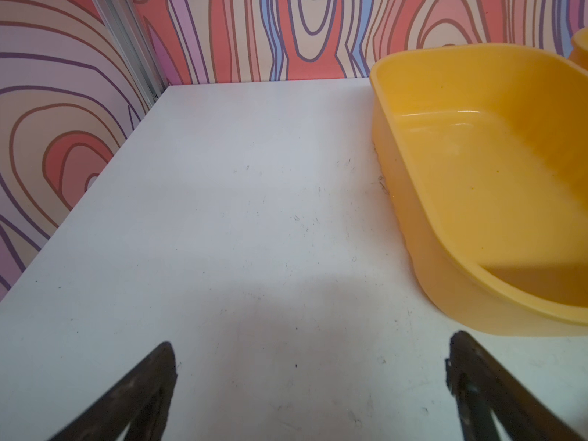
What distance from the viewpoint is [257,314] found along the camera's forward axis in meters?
0.17

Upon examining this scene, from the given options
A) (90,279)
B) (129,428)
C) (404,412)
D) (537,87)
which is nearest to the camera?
(129,428)

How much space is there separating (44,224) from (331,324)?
0.34 metres

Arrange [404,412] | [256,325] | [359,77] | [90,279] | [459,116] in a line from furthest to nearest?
[359,77], [459,116], [90,279], [256,325], [404,412]

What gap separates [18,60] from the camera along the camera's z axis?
0.25 metres

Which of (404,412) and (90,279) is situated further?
(90,279)

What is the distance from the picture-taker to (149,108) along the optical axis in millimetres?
428

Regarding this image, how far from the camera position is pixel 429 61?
246 mm

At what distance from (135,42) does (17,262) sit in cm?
32.2

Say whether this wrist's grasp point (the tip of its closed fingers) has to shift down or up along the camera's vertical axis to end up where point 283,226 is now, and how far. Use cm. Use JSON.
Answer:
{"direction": "up", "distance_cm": 4.5}

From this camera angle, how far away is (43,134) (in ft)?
0.90

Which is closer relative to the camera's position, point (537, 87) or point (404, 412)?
point (404, 412)

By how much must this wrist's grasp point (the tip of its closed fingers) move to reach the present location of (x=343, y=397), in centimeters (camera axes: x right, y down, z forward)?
(2.9, 4.4, 4.7)

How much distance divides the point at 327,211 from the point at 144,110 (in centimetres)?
39.1

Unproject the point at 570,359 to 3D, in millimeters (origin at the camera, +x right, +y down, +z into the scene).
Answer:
(157, 74, 143)

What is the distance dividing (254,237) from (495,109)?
0.28m

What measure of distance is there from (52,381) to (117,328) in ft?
0.14

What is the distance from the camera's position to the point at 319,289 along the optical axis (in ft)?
0.59

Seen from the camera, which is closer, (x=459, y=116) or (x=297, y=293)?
(x=297, y=293)

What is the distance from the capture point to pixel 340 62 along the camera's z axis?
382mm

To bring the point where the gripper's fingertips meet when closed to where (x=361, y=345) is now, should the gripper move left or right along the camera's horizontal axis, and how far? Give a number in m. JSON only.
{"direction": "right", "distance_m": 0.043}

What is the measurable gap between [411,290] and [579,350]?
9.2 centimetres

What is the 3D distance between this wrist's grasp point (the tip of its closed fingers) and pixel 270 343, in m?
0.07

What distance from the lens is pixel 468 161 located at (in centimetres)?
23.5

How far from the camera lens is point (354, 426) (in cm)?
13.4

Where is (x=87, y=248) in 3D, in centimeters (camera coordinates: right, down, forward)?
(-18.3, 2.4, 21.8)

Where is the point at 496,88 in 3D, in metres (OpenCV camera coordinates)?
(0.207, -0.127, 0.252)
